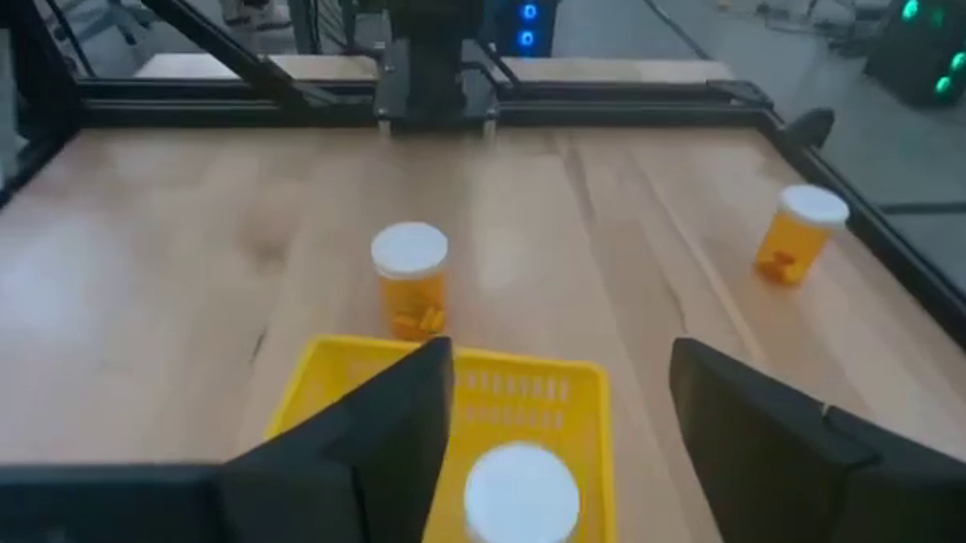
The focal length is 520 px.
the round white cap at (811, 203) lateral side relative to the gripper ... right
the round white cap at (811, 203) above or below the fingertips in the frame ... above
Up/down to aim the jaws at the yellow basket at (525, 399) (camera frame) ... down
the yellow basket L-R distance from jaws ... left 0.4 centimeters
